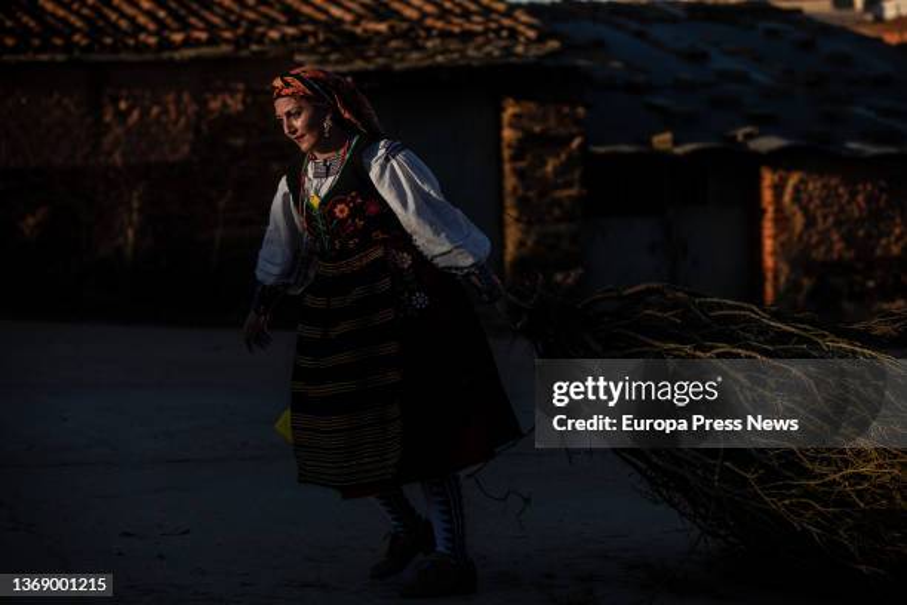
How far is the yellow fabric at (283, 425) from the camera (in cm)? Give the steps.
Endpoints: (286, 408), (288, 443)
Actual size: about 10.2 cm
Size in the image = sqrt((288 - 286)^2 + (443 - 408)^2) = 35 px
Focal length: about 2330 px
Depth = focal length * actual size / size in the image = 2330 * 10.2 / 35 = 679.0 cm
